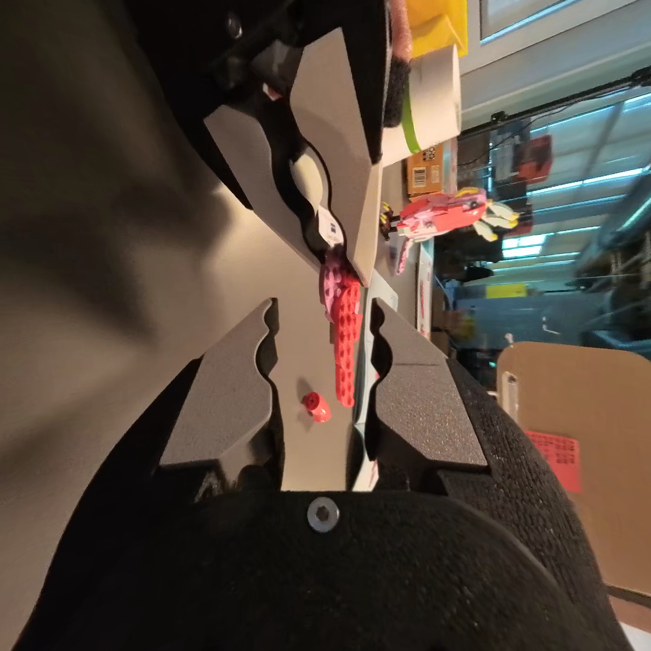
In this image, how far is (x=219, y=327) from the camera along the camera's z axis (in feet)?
0.517

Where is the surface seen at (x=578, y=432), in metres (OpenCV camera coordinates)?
(0.409, 0.172, 0.442)

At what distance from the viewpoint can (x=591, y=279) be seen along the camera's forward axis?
474.3 centimetres

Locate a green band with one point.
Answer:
[410,127]

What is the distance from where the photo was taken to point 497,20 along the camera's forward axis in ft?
7.937

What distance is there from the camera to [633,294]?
4079mm

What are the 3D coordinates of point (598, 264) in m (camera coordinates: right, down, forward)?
(4.766, -1.055, 4.760)

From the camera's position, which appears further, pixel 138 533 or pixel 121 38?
pixel 121 38

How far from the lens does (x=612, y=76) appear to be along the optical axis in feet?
8.069

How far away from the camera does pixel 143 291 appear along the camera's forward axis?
0.123m

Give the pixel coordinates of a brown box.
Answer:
[422, 172]

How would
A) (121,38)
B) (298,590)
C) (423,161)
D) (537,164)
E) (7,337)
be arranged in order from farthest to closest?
(537,164) → (423,161) → (121,38) → (7,337) → (298,590)

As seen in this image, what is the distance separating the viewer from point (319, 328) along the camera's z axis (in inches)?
9.82

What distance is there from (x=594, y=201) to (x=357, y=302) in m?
6.896

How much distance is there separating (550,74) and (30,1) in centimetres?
377.4

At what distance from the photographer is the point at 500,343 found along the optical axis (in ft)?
14.714

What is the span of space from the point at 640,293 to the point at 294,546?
604.2cm

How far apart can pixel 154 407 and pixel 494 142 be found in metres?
4.240

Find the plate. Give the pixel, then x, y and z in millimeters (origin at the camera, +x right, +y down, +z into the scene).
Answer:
[347, 338], at (11, 7, 145)

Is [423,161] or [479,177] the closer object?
[423,161]
